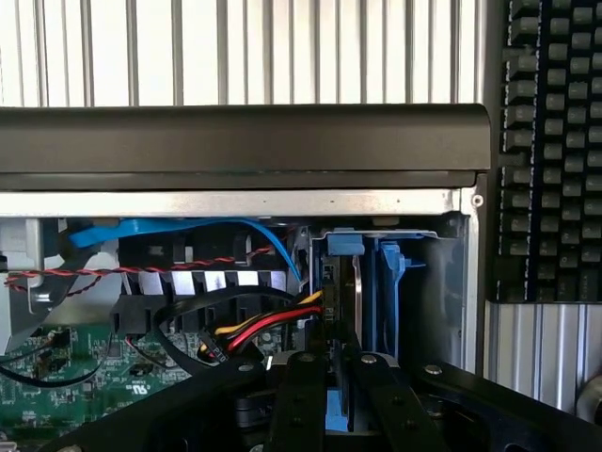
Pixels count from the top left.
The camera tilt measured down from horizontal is 87 deg.
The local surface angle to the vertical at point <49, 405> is 86 deg.
